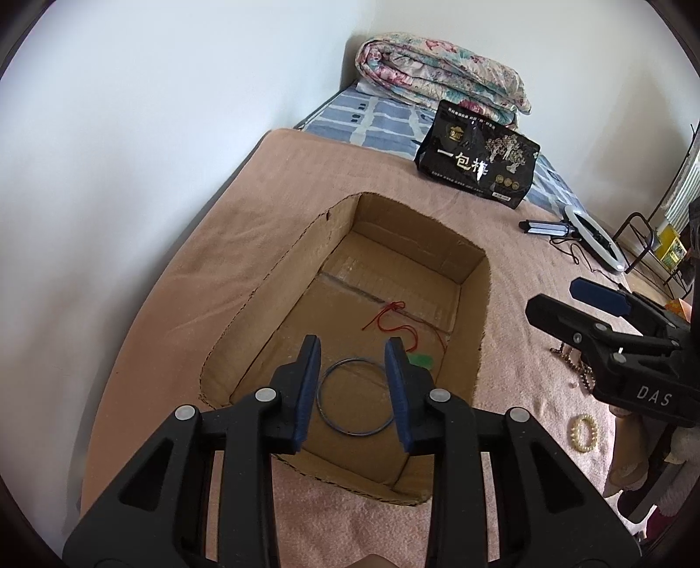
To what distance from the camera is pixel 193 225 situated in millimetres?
321

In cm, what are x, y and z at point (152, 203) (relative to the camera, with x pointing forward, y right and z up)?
(22.9, -21.6, 7.8)

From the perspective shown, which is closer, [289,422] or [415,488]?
[289,422]

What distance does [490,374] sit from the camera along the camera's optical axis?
24.6 centimetres

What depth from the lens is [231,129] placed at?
33.6 cm

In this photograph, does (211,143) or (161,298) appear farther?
(211,143)

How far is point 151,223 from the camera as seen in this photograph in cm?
23.5

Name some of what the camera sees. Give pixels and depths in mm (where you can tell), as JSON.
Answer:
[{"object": "cardboard box", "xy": [333, 245], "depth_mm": 297}, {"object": "pearl bracelet", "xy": [583, 433]}, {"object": "red cord", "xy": [394, 306]}, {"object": "pink blanket", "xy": [280, 192], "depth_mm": 367}, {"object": "thin dark bangle", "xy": [355, 396]}, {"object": "green pendant", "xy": [421, 361]}]

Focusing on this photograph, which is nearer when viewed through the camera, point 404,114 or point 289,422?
point 289,422

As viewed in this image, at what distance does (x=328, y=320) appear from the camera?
0.250 metres

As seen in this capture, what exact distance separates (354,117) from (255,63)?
430mm

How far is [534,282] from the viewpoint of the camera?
351 mm

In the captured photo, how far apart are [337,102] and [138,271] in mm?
813

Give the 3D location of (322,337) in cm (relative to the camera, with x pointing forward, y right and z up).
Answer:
(23.8, -2.5, -5.6)

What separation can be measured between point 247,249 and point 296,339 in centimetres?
12.7

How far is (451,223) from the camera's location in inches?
15.68

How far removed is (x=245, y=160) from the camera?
16.28 inches

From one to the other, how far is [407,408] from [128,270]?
0.958 feet
